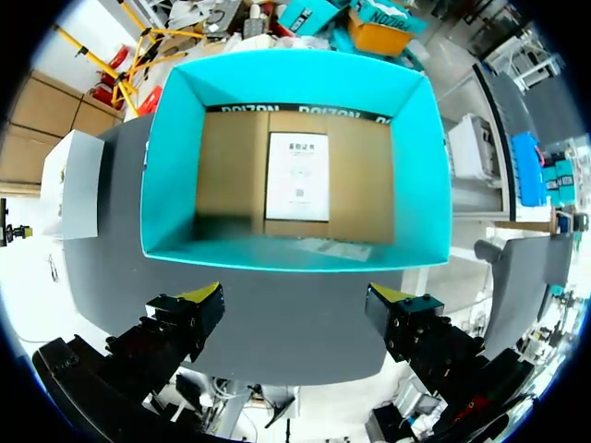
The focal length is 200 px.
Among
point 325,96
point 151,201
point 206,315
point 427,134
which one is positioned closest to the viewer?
point 206,315

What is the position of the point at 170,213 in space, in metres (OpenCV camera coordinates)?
(-0.195, -0.009, 0.255)

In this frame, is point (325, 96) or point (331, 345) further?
point (331, 345)

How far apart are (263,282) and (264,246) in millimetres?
106

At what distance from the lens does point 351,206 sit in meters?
0.345

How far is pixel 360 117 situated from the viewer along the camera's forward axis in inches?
13.18

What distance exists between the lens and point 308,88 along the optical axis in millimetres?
272

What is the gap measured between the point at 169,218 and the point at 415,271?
1.727ft

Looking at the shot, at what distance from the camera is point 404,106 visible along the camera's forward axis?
0.274 metres

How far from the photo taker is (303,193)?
13.66 inches

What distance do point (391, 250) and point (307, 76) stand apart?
12.15 inches

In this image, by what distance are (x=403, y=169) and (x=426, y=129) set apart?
95 mm

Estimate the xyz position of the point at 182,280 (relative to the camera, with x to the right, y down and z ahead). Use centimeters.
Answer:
(-24.3, 12.8, 34.8)

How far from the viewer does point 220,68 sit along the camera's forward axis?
0.217 metres

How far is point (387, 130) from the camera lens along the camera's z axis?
0.342 metres

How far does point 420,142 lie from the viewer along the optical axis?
0.819ft

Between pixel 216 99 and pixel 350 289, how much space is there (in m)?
0.446

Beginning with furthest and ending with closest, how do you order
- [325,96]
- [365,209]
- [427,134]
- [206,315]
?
[365,209]
[325,96]
[427,134]
[206,315]

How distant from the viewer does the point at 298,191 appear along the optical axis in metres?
0.347

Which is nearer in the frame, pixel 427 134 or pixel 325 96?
pixel 427 134

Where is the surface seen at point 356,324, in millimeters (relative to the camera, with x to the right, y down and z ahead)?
(125, 221, 355)

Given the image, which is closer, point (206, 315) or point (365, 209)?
point (206, 315)

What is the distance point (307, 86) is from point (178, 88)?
0.691 ft
